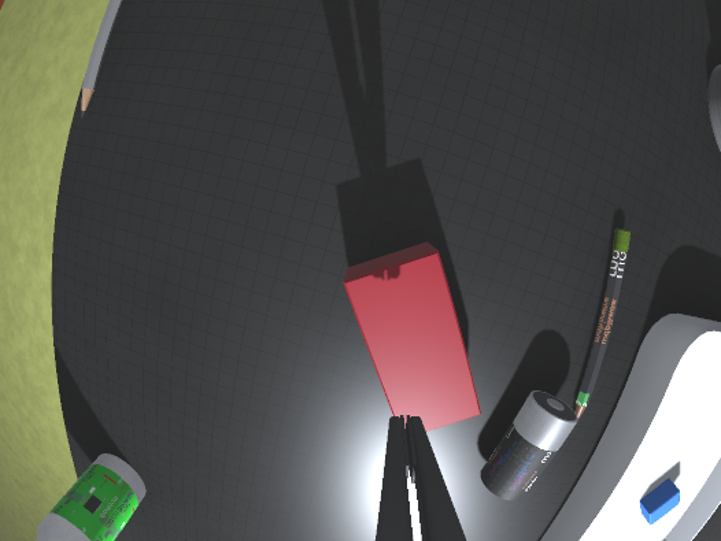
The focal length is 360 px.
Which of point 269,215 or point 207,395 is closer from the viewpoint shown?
point 269,215

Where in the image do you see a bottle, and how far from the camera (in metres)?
(84,525), 0.143 metres

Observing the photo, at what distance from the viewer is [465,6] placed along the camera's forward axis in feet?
0.477

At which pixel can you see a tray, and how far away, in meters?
(673, 449), 0.194 meters

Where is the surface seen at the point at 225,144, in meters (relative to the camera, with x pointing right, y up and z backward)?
(-0.068, 0.063, -0.164)

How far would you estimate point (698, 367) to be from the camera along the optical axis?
0.584 ft

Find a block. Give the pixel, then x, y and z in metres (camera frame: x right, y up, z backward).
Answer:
(414, 336), at (0.023, -0.028, -0.148)

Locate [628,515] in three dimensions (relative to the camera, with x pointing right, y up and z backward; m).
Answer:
(0.247, -0.226, -0.210)

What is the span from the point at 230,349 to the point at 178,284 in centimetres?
4.6

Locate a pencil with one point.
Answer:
(605, 318)

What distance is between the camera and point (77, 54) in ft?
2.443

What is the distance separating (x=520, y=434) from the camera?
0.168m

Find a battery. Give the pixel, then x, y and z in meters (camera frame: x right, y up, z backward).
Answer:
(528, 445), at (0.090, -0.094, -0.162)

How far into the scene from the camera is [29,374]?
38.77 inches

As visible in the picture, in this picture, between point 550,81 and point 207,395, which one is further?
point 207,395

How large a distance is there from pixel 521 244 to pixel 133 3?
0.882ft

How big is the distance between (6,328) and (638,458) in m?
1.838

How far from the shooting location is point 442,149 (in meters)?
0.162

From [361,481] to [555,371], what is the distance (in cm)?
13.9

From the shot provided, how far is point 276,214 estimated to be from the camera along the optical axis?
0.171m

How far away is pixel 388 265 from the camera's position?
14.7 cm
